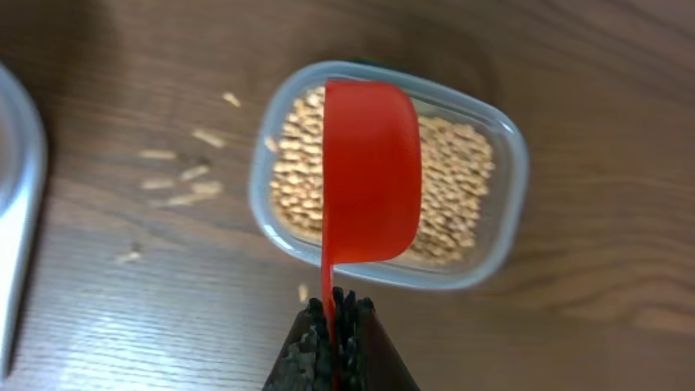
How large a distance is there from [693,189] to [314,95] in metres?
0.345

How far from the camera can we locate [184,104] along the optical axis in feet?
0.967

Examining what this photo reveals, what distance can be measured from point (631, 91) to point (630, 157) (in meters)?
0.055

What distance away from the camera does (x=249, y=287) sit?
1.021 ft

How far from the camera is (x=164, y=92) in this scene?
0.291m

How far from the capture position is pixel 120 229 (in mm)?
290

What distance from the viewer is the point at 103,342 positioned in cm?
29.2

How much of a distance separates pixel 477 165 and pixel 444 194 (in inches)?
1.13

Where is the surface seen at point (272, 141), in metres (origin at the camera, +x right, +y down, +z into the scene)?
(-0.043, -0.031, 0.242)

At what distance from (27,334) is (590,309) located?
1.404 feet

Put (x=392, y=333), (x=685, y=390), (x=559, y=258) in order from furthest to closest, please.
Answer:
1. (x=685, y=390)
2. (x=559, y=258)
3. (x=392, y=333)

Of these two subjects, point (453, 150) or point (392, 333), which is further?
point (392, 333)

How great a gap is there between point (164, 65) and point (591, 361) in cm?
41.0

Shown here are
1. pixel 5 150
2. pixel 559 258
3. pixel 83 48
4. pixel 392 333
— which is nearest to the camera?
pixel 5 150

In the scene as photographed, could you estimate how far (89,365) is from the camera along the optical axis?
0.955 feet

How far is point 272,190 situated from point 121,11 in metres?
0.169

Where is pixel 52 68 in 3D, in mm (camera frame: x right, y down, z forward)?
(-198, -85, 275)

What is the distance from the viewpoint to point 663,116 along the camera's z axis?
0.376 m

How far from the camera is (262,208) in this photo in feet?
0.787

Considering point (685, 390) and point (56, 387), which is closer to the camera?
point (56, 387)

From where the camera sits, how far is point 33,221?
0.273 meters

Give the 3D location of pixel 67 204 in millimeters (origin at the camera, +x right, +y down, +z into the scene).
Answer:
(-191, 6, 282)

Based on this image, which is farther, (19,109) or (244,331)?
(244,331)
